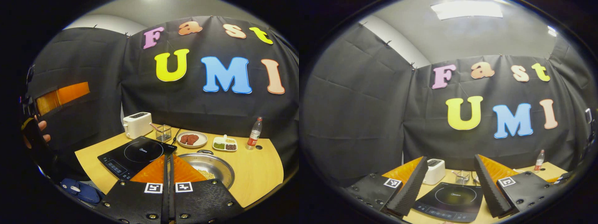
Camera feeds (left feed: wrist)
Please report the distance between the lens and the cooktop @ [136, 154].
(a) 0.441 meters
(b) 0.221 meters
(a) 0.441 meters
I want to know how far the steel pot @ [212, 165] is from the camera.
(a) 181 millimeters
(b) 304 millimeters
(b) 304 millimeters
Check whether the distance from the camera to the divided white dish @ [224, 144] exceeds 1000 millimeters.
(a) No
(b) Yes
(a) No
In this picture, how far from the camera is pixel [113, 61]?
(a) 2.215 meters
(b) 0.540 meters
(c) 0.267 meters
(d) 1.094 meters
(d) 1.094 meters
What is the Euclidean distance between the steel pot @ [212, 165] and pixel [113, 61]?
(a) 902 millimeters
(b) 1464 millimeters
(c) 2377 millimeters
(b) 1464 millimeters
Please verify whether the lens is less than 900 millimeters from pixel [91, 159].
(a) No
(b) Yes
(b) Yes
